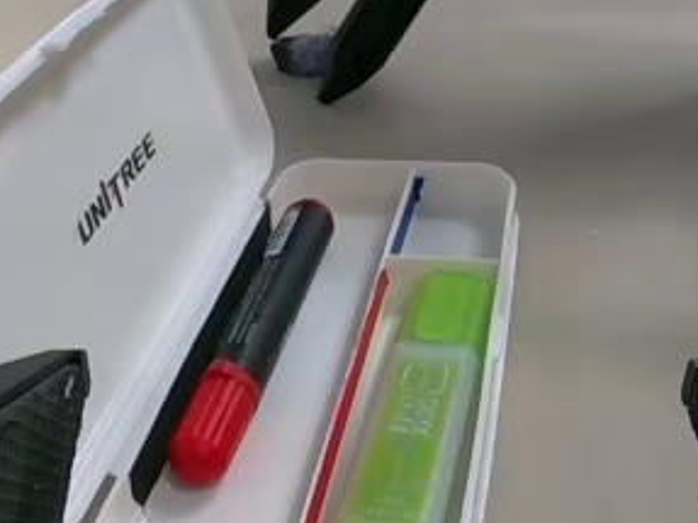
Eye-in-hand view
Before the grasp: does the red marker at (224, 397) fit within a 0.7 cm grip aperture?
no
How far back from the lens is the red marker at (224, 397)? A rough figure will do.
Close to 26 cm.
